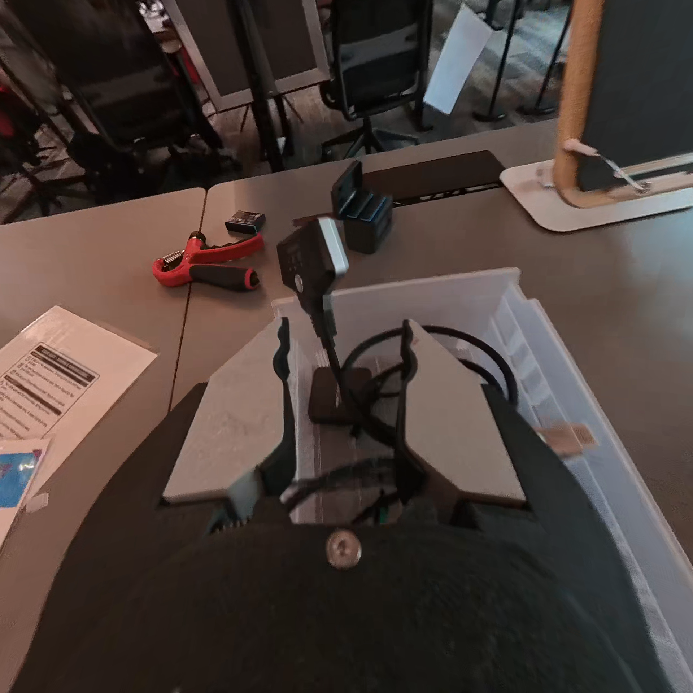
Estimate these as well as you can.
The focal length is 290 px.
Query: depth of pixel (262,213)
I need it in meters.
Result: 0.479 meters, roughly.
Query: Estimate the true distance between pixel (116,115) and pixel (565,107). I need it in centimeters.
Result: It comes to 207.4 centimeters.
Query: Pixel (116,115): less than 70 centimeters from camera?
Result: nope
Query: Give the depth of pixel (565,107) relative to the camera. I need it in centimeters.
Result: Somewhere near 27.5 centimeters.
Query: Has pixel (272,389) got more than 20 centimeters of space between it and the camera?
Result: nope
